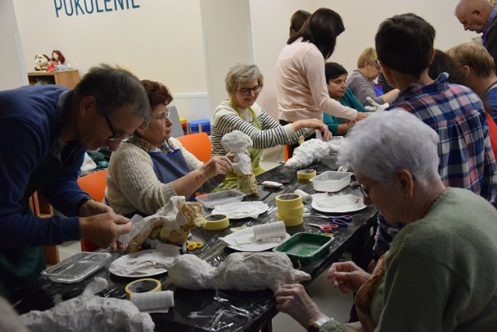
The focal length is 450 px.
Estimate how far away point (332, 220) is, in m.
2.03
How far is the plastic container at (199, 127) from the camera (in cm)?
676.6
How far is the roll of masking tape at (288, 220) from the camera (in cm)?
199.2
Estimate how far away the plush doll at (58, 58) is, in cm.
837.5
